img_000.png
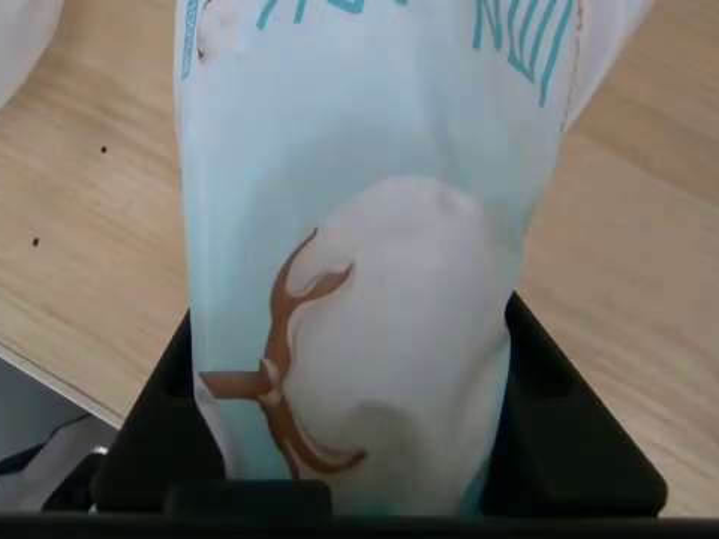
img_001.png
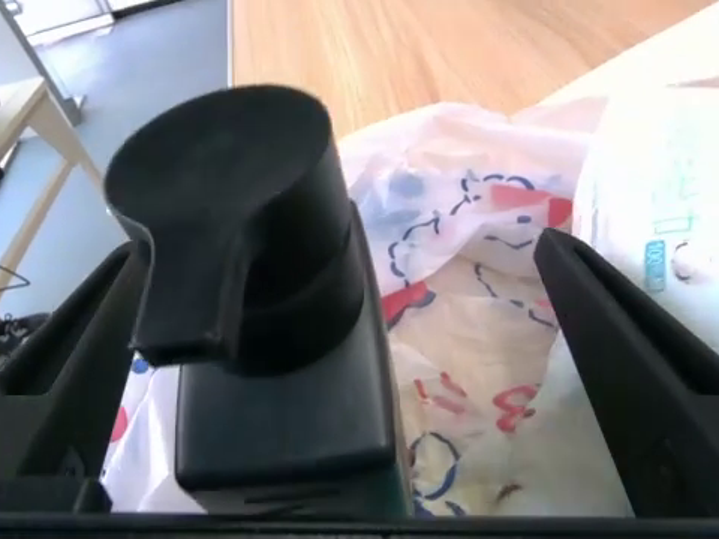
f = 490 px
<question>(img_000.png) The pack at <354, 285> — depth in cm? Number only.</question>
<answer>7</answer>
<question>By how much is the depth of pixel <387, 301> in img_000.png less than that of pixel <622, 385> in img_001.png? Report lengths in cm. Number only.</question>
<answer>2</answer>
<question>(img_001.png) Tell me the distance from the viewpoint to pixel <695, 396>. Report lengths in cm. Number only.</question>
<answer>8</answer>
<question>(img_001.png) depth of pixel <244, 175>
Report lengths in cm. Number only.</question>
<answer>6</answer>
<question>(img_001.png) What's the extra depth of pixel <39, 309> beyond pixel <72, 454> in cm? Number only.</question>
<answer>135</answer>
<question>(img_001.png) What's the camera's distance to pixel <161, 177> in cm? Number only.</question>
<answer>6</answer>
